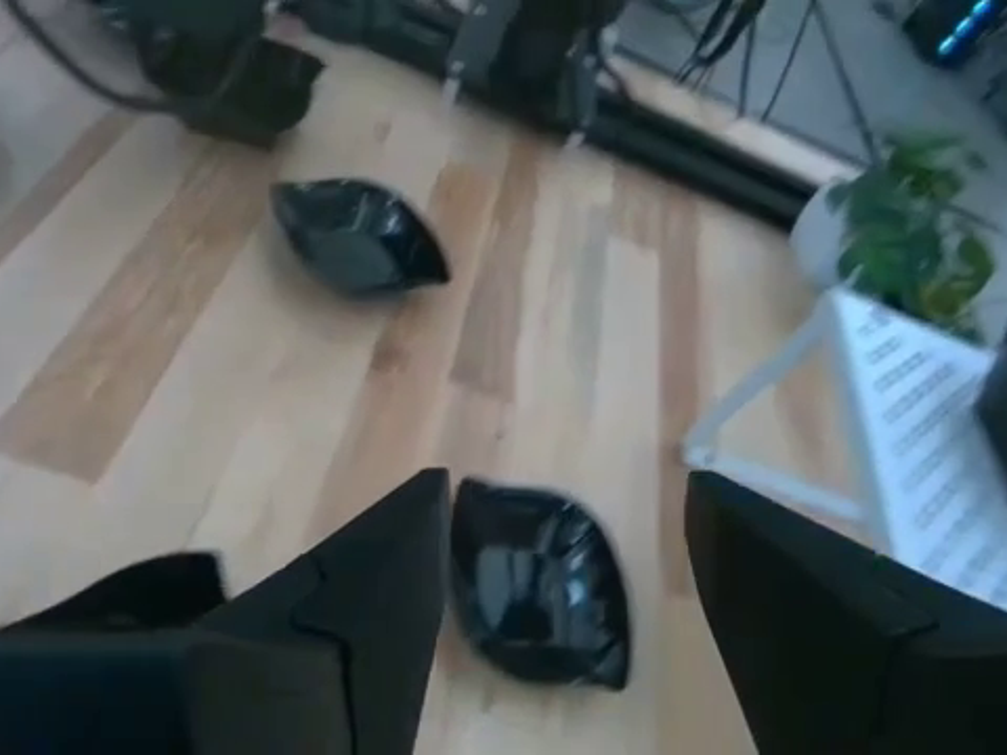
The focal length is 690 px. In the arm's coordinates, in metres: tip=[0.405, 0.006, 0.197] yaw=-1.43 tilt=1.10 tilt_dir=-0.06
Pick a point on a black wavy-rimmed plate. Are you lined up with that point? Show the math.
Black wavy-rimmed plate: at (542, 581)
Where the gripper would land if lowered vertically: below the image
Error right in the image ≈ 0.078 m
Error up in the image ≈ 0.071 m
Image right, in the arm's axes = (cos(yaw), sin(yaw)) = (cos(-1.43), sin(-1.43)) = (0.140, -0.990)
Image up, in the arm's axes = (-sin(yaw), cos(yaw)) = (0.990, 0.140)
Move = error right × image right + error up × image up = 0.078 × (0.140, -0.990) + 0.071 × (0.990, 0.140) = (0.081, -0.067) m
Target = tip + move = (0.405, 0.006) + (0.081, -0.067) = (0.486, -0.061) m
Length of the move = √(0.081² + (-0.067)²) = 0.105 m
Lined up (within 0.02 m)? 0.105 ≥ 0.02, so no
